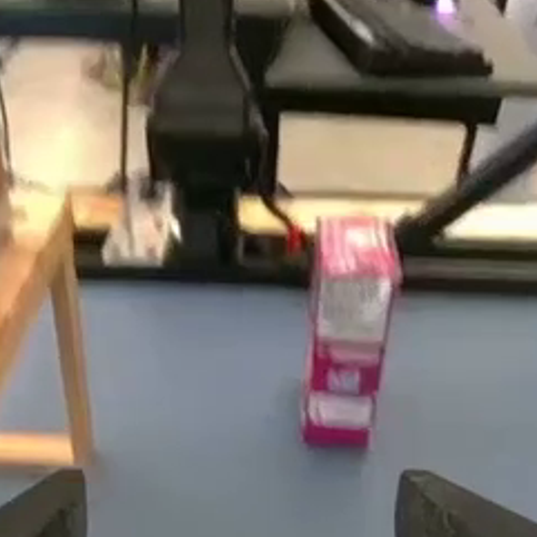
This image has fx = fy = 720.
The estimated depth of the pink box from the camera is 380 millimeters.
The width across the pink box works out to 40 millimeters.
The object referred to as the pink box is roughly 132 millimeters long.
